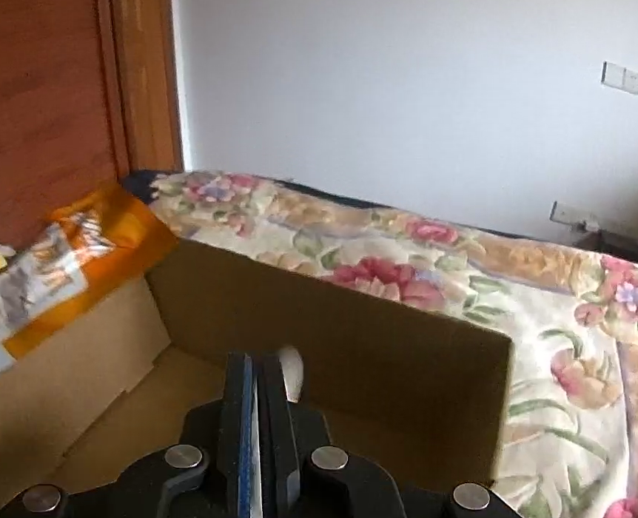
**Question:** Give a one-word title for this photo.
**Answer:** Unpacking

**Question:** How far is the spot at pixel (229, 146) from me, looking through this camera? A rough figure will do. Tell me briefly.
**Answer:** Maybe 2159 mm.

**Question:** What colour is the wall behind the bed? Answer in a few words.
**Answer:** Plain white

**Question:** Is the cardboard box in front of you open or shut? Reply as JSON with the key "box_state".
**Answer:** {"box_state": "open"}

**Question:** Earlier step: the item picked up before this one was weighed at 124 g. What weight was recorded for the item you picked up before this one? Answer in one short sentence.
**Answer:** It weighed 124 g.

